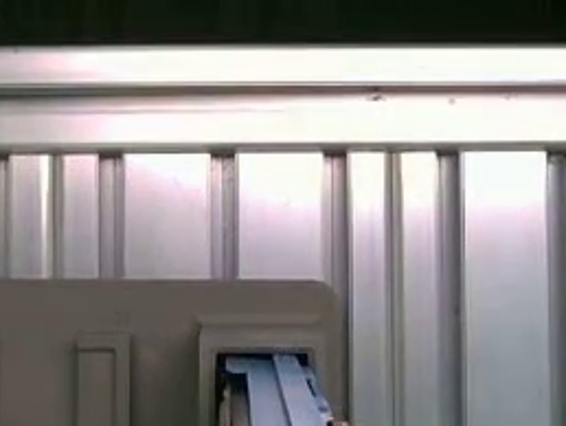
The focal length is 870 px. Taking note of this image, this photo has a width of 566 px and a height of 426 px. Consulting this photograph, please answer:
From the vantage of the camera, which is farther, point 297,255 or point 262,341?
point 297,255

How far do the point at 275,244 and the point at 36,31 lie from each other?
2.764 ft

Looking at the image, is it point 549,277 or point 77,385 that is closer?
point 77,385

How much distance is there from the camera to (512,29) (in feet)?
3.59

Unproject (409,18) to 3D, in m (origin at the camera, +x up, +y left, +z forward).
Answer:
(0.241, -0.155, 1.086)

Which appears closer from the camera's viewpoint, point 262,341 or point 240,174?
point 262,341

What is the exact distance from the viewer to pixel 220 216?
12.02 inches

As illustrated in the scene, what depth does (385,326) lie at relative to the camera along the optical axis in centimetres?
30.8

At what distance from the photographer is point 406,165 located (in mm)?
310

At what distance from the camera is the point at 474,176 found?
0.31 meters

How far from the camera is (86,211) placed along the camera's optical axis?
0.989ft

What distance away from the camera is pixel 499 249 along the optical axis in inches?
12.26

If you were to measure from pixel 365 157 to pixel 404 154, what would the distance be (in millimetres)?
14

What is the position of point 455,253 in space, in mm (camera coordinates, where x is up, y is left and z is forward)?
(-14, -60, 311)

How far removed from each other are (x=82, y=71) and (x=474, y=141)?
0.14m

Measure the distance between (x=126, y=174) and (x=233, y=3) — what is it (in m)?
0.81

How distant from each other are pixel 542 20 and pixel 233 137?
0.89m

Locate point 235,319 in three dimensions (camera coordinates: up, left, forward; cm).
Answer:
(-3.6, 1.6, 29.6)

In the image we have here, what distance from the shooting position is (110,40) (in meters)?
1.06

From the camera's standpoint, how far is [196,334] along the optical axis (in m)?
0.29

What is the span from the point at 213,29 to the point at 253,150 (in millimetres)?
793
